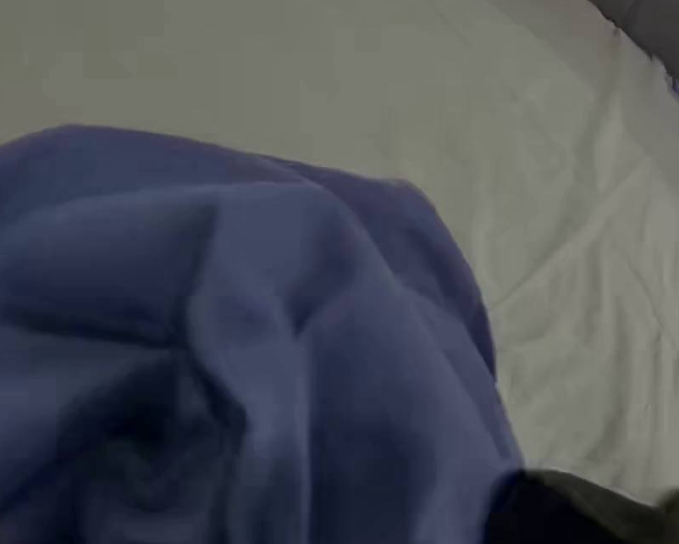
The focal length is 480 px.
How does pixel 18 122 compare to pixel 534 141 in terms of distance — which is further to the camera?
pixel 534 141

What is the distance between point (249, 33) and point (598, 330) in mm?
296

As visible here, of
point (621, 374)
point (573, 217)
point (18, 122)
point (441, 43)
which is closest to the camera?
point (18, 122)

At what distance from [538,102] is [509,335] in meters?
0.263

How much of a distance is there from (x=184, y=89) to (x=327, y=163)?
91 mm

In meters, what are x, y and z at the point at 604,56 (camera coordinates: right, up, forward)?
(0.374, 0.275, 0.559)

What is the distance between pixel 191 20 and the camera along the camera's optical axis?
0.973ft

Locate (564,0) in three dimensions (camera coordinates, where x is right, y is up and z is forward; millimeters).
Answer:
(396, 426, 670)

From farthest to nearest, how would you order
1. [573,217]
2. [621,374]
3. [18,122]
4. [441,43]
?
[441,43] > [573,217] > [621,374] > [18,122]

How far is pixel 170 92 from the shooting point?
0.787ft

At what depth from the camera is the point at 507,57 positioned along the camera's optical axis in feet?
1.438

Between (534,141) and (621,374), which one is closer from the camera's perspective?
(621,374)

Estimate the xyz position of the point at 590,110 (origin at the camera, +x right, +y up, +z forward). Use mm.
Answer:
(262, 154, 436)

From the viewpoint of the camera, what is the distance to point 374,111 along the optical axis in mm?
295

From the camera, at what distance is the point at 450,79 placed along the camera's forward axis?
0.363 m

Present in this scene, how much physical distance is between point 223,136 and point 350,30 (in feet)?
0.633

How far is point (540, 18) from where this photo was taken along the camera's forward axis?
572 mm

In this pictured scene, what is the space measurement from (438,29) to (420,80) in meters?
0.127

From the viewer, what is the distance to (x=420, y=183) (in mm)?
267

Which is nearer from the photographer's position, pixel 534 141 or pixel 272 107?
pixel 272 107

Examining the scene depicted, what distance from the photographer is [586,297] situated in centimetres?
27.1

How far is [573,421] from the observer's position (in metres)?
0.218

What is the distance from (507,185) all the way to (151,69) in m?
0.232
